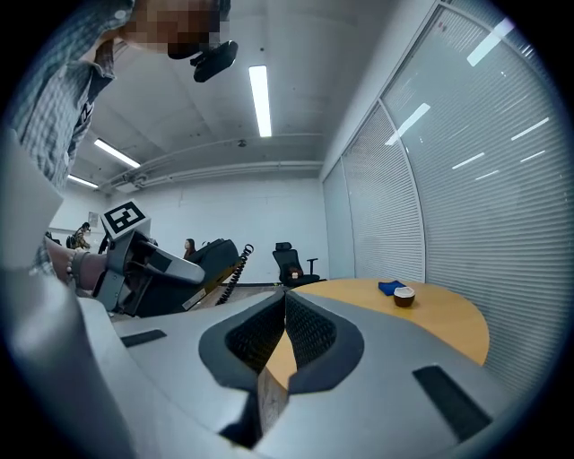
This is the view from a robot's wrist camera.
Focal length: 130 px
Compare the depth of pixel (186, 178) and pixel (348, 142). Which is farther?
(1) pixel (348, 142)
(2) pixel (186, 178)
2
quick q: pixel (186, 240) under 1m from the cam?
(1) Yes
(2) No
2
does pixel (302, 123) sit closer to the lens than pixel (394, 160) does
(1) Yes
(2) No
2
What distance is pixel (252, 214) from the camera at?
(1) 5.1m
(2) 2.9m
2
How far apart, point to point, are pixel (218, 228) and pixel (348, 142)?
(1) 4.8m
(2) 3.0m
2
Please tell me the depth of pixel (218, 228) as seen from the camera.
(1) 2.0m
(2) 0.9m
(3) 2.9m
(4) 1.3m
3
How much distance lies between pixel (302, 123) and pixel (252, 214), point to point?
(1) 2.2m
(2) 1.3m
1
